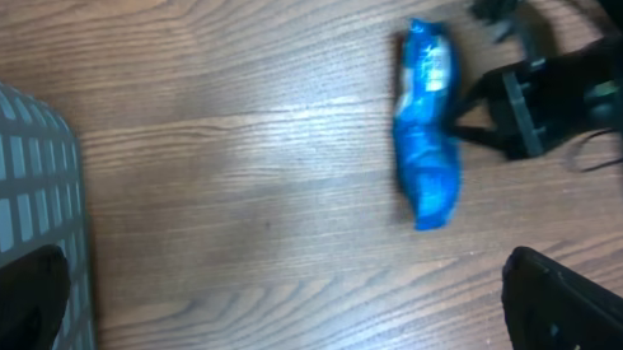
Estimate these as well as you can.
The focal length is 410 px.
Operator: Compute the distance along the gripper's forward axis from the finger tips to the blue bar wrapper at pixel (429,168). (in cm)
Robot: 23.8 centimetres.
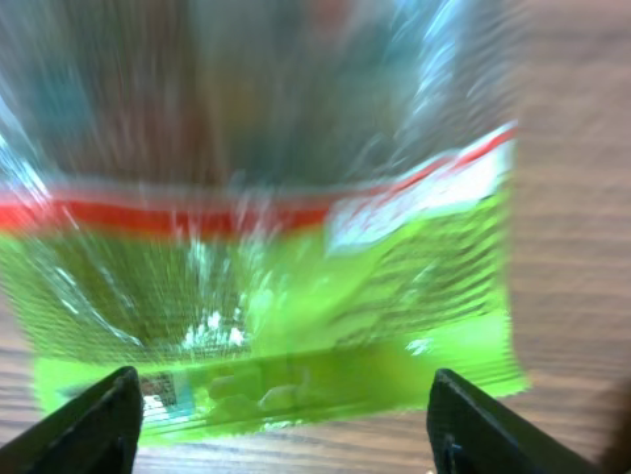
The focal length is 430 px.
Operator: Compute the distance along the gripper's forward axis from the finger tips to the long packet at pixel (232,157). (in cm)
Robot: 3.9 centimetres.
